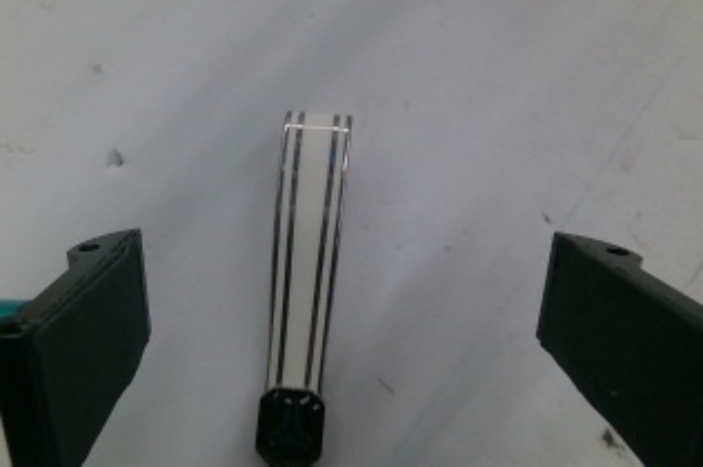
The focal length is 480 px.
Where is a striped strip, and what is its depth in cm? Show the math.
Location: (310, 254)
Edges: (269, 303), (329, 308)
Apparent size = √((329 - 269)² + (308 - 303)²) = 60 px
Actual size ≈ 1.5 cm
Depth = focal length × actual size / apparent size = 480 × 1.5 / 60 = 12.0 cm
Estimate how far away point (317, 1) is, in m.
0.16
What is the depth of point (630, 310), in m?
0.07
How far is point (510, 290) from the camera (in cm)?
13.0
